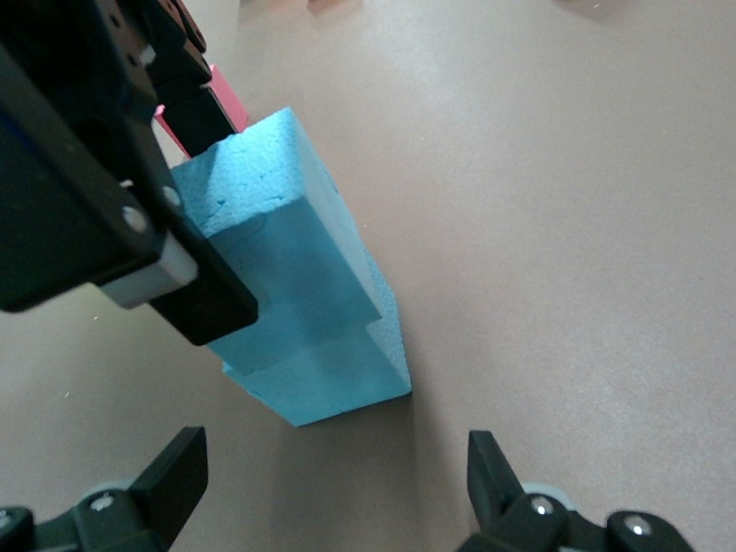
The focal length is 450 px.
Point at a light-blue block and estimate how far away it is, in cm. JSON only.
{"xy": [259, 192], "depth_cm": 12.7}
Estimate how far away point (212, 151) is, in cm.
14.8
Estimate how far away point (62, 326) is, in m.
0.36
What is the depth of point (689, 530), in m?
0.14
